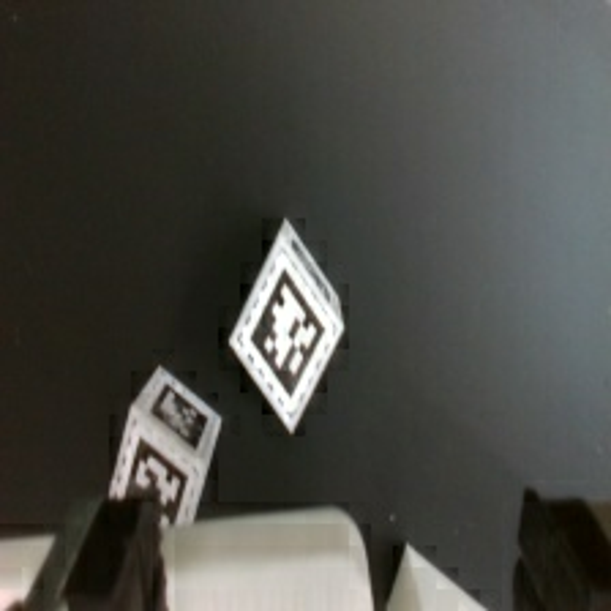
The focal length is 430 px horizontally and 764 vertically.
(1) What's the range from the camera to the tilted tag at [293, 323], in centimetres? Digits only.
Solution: 15.8
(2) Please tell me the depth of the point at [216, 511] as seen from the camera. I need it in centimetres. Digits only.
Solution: 19.8
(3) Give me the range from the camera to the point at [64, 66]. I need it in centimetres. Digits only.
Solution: 17.6
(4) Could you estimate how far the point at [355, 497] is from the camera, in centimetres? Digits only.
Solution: 19.7
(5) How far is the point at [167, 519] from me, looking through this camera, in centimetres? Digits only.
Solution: 16.6
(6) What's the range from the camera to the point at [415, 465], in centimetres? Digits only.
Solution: 19.5
